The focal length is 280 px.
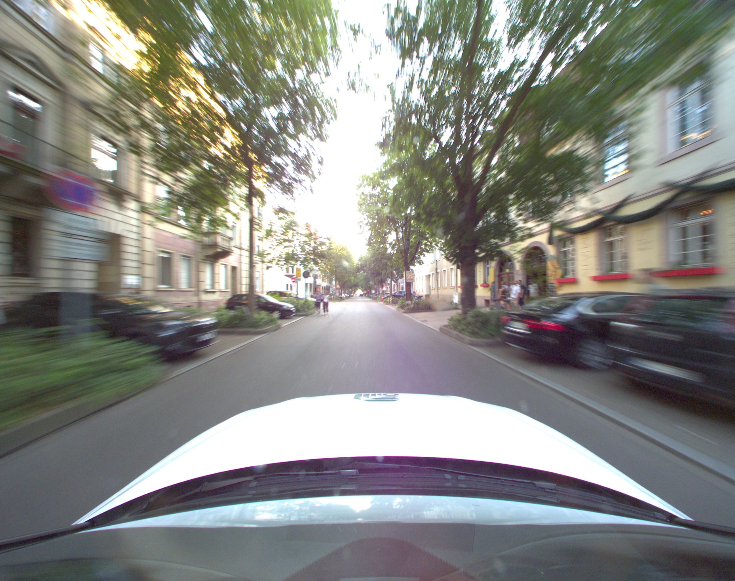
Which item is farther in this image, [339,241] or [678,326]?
[339,241]

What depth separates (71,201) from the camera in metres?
4.05

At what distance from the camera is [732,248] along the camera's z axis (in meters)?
7.15

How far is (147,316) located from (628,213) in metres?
15.0

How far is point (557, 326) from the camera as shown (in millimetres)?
5085

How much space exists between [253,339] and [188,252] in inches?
407

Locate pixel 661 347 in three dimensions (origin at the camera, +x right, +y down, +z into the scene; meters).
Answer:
(3.55, 0.70, 3.37)

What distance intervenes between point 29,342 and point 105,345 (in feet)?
5.05

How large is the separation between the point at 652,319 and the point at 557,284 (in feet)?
36.8

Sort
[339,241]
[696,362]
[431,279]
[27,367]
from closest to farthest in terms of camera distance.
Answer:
[696,362] → [27,367] → [431,279] → [339,241]

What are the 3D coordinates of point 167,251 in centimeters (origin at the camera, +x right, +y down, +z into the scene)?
(-1075, -194, 1443)

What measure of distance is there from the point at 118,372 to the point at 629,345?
25.0ft

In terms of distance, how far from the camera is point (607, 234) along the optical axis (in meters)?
11.0

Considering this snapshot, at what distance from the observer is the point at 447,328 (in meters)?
9.76

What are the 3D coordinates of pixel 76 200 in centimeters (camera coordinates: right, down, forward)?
(-444, -130, 412)

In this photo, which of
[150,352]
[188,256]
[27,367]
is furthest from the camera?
[188,256]

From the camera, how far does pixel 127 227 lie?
38.5ft

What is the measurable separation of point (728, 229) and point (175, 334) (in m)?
13.8

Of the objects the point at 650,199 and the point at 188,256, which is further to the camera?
the point at 188,256

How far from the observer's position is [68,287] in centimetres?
946

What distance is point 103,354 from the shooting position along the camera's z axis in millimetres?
4230

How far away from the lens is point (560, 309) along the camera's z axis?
5.25 metres

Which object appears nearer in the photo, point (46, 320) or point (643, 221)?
point (46, 320)
